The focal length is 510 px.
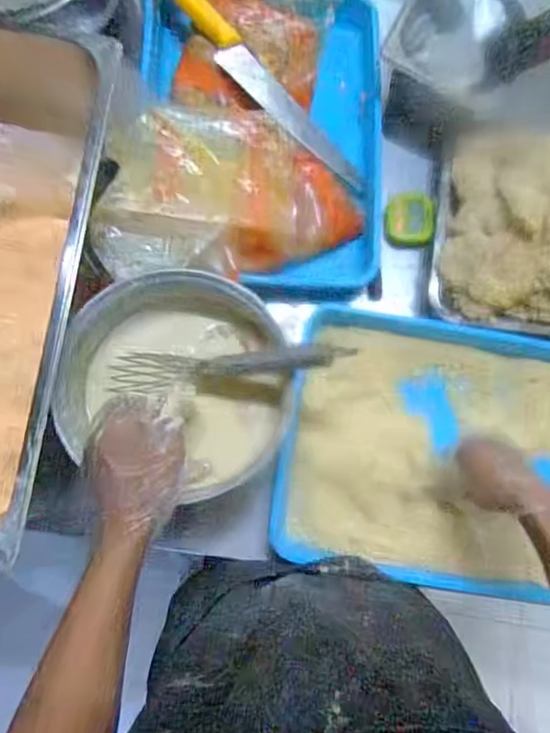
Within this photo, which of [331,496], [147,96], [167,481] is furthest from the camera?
[147,96]

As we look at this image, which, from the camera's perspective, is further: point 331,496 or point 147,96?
point 147,96

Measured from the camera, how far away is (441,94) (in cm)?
62.1

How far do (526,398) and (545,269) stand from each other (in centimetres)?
16.1

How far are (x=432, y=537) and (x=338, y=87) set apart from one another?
0.586 meters

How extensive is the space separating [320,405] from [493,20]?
510 millimetres

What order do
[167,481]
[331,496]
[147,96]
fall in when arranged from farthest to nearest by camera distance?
1. [147,96]
2. [331,496]
3. [167,481]

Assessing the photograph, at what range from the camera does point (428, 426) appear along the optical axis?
615 mm

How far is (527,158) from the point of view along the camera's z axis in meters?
0.626

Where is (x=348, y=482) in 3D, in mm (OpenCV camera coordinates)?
(89, 141, 601)

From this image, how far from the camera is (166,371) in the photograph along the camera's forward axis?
54.9 centimetres

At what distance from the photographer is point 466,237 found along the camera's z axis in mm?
614

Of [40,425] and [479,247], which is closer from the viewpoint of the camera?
[40,425]

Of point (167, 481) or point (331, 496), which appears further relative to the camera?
point (331, 496)

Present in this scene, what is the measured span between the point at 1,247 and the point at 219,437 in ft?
1.129

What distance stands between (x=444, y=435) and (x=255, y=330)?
0.897 feet

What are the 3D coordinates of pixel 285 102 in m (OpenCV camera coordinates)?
(0.015, -0.343, 0.678)

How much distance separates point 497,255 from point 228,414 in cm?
36.7

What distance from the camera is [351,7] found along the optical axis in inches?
26.82

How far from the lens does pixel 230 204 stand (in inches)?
23.99

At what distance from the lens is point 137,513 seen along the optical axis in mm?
425

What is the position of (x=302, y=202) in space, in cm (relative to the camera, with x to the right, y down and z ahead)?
(3.5, -20.0, 62.9)

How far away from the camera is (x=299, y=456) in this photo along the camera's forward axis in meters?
0.609
